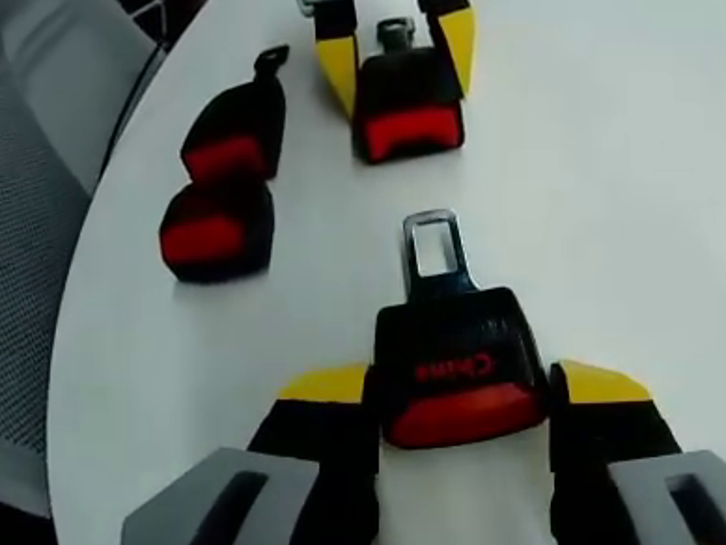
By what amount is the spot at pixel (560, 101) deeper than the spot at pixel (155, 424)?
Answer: 35 millimetres
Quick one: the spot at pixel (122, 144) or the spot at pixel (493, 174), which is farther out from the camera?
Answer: The spot at pixel (122, 144)
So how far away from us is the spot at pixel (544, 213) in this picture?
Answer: 156 millimetres
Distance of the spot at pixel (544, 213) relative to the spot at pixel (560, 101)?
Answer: 84 millimetres
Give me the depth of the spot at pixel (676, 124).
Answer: 158 millimetres
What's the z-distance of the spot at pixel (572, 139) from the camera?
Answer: 172 millimetres
